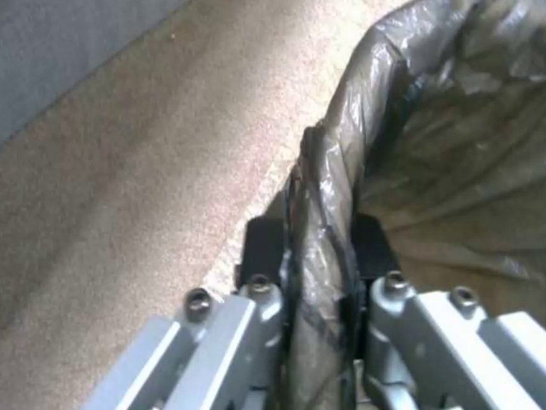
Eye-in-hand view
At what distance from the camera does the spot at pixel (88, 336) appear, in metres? 0.249 m or so.
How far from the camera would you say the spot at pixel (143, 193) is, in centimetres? Roughly 30.3 cm.
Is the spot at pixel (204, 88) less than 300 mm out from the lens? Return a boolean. False
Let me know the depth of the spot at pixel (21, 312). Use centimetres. Estimated at 24.1 cm.
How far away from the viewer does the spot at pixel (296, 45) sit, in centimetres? Around 43.6 cm.
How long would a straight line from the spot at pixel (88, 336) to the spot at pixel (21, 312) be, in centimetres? approx 5.3 cm
